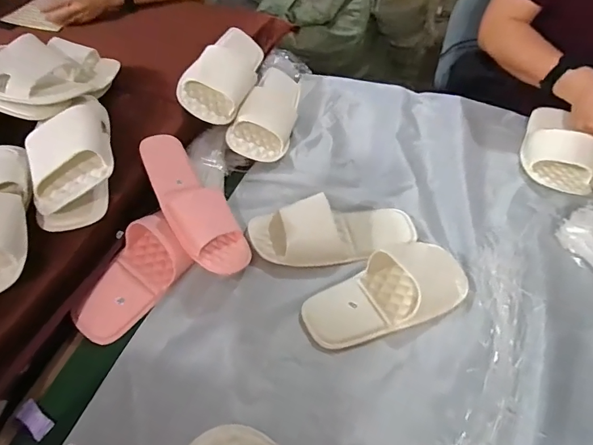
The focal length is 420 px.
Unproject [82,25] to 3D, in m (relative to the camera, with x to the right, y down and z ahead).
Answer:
(-0.463, -0.428, 0.839)

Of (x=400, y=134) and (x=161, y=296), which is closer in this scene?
(x=161, y=296)

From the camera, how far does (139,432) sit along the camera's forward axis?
1.492 ft

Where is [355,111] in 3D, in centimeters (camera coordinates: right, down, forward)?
(10.7, -21.5, 83.9)

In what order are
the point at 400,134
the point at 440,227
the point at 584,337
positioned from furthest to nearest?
the point at 400,134
the point at 440,227
the point at 584,337

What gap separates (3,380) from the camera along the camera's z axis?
0.389m

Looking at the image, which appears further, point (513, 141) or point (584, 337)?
point (513, 141)

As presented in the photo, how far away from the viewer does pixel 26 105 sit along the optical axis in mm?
535

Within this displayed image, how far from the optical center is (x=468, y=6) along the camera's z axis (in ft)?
3.843

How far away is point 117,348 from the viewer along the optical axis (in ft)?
1.610

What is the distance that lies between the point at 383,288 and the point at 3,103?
1.899ft

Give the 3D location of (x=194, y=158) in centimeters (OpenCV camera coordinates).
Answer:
(-16.8, -10.4, 66.6)

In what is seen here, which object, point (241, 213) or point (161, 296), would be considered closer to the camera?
point (161, 296)

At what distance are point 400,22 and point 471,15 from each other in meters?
0.738

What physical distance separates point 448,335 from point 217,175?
0.400 meters

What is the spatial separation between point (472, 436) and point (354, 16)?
176.1 centimetres

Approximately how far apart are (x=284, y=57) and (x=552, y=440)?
0.751 metres

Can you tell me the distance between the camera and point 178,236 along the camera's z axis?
543 mm

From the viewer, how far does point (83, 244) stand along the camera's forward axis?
0.487 metres

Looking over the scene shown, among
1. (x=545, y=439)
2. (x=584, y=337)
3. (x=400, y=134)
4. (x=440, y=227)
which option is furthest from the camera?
(x=400, y=134)

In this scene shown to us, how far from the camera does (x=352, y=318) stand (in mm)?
554

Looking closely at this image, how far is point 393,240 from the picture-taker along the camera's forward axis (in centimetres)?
63.3

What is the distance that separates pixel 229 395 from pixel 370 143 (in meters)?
0.495
